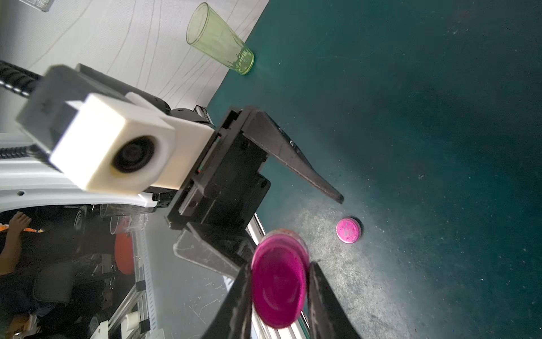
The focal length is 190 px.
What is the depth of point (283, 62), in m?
0.426
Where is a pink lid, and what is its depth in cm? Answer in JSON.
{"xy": [349, 230], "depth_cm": 27.4}
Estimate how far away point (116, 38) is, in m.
0.427
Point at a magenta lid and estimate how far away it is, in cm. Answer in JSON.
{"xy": [281, 254], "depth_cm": 9.1}
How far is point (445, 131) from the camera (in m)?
0.235
